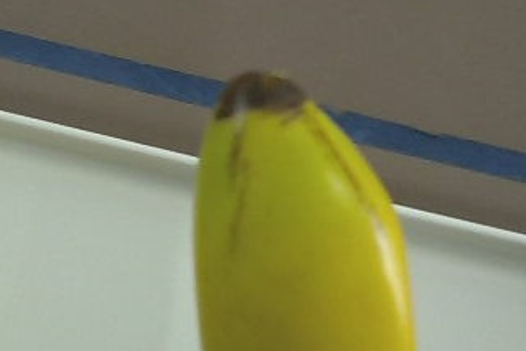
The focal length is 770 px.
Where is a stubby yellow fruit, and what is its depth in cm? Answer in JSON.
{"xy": [307, 338], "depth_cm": 11.2}
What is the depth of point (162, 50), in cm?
27.0
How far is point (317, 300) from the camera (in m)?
0.113
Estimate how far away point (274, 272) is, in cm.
11.3
